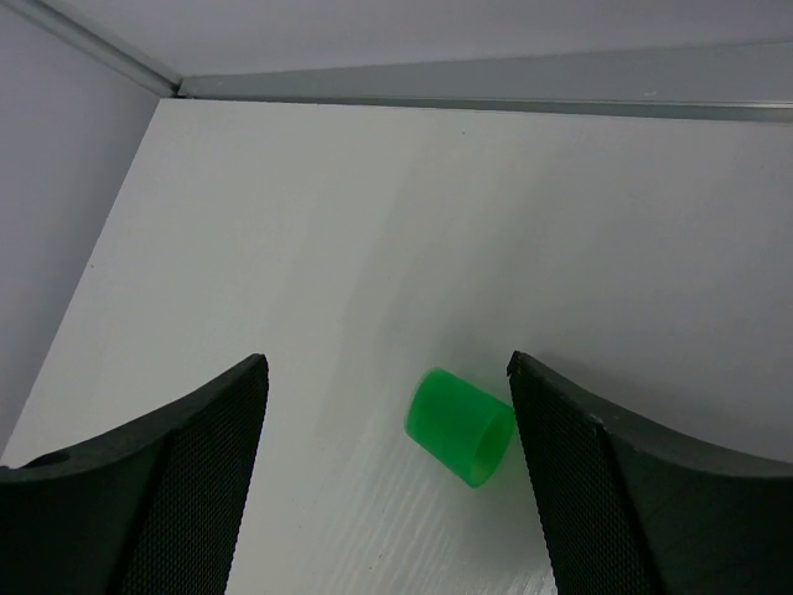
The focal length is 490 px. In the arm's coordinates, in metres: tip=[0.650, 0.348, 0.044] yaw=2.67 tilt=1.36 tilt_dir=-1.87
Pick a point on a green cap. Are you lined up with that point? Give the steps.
Green cap: at (464, 427)
Where the gripper would land, going straight down: (420, 378)
Offset right in the picture: about 0.018 m
Offset up in the picture: about -0.019 m
Picture right, in the arm's axes = (cos(yaw), sin(yaw)) = (cos(2.67), sin(2.67)) = (-0.891, 0.454)
Picture up, in the arm's axes = (-sin(yaw), cos(yaw)) = (-0.454, -0.891)
Move = offset right * picture right + offset up * picture up = 0.018 * (-0.891, 0.454) + (-0.019) * (-0.454, -0.891) = (-0.007, 0.025) m
New position = tip + move = (0.650, 0.348) + (-0.007, 0.025) = (0.643, 0.373) m
Distance to move = sqrt((-0.007)^2 + 0.025^2) = 0.026 m
Lined up (within 0.02 m)? 0.026 >= 0.02, so no
